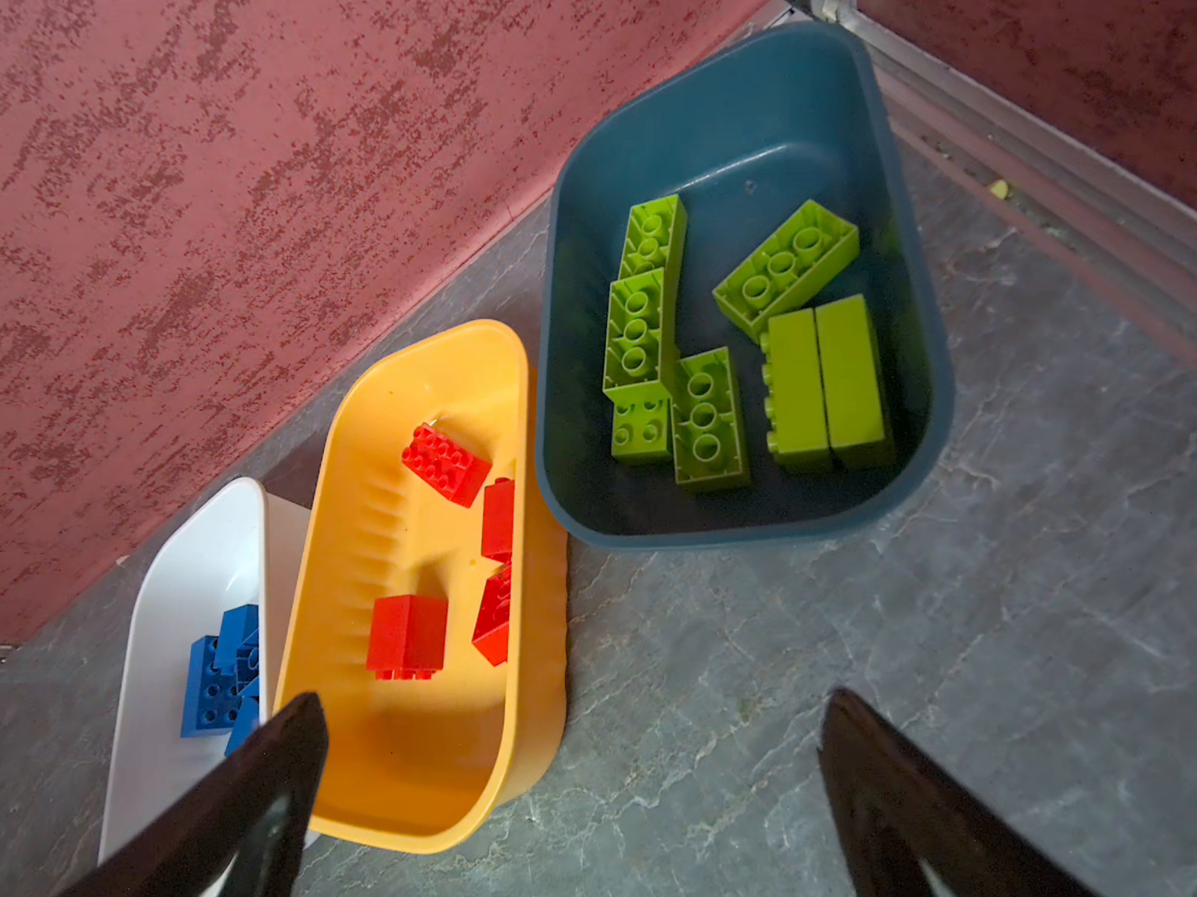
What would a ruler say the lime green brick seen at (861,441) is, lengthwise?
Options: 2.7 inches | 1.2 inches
2.7 inches
